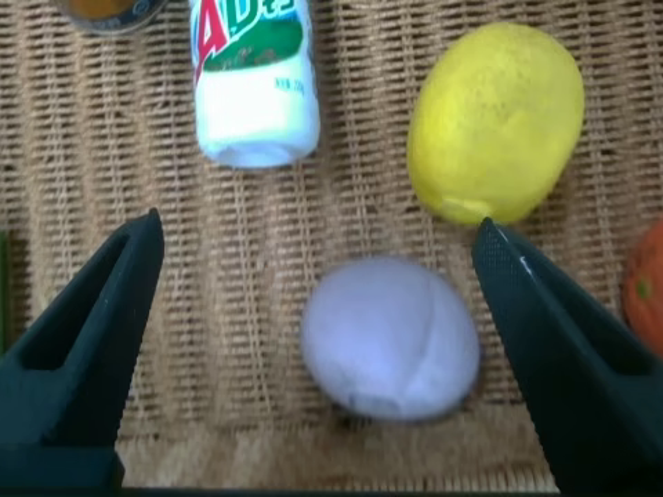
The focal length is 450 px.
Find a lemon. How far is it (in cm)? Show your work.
Position in the image: (496, 120)
Edges: (452, 221), (537, 29)
Span in the image = √((537 - 452)² + (221 - 29)²) = 210 px
Actual span ≈ 7.6 cm
Depth = focal length × actual span / span in the image = 450 × 7.6 / 210 = 16.3 cm
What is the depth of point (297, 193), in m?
0.211
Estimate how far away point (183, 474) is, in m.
0.171
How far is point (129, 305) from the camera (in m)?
0.101
